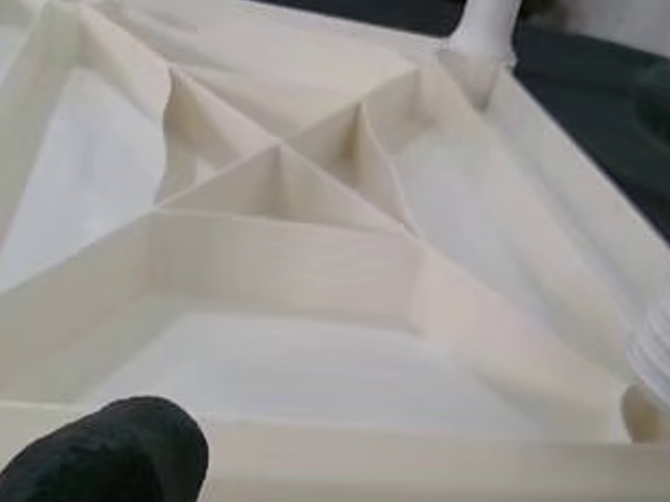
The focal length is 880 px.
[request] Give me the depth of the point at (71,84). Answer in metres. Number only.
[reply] 0.483
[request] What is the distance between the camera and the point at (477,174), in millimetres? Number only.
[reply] 482
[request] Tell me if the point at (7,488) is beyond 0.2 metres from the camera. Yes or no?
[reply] no
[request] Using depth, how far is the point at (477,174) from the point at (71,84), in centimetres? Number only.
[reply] 21.8
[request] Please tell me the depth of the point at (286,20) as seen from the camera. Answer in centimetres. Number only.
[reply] 60.0
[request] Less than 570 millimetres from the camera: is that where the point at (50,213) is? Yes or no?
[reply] yes
